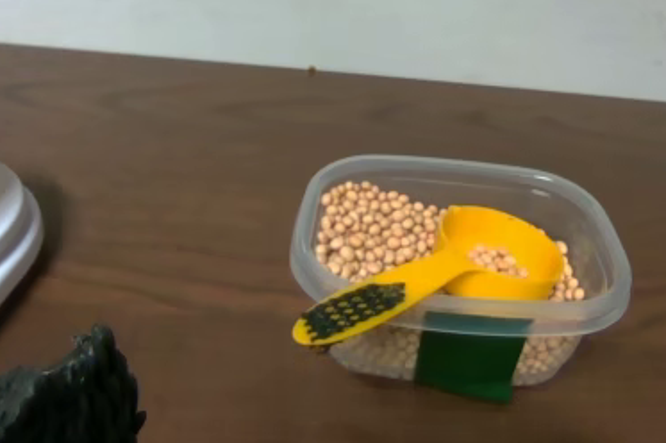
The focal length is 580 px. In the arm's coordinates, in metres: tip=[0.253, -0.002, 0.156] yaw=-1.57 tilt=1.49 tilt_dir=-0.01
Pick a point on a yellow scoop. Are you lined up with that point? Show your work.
Yellow scoop: pixel (372, 302)
Spot straight below the gripper: below the picture
Error right in the picture ≈ -0.003 m
Error up in the picture ≈ 0.105 m
Picture right, in the arm's axes = (cos(yaw), sin(yaw)) = (cos(-1.57), sin(-1.57)) = (0.001, -1.000)
Picture up, in the arm's axes = (-sin(yaw), cos(yaw)) = (1.000, 0.001)
Move = error right * picture right + error up * picture up = -0.003 * (0.001, -1.000) + 0.105 * (1.000, 0.001) = (0.105, 0.003) m
Target = tip + move = (0.253, -0.002) + (0.105, 0.003) = (0.358, 0.001) m
Distance to move = sqrt(0.105^2 + 0.003^2) = 0.105 m
Lined up (within 0.02 m)? 0.105 >= 0.02, so no
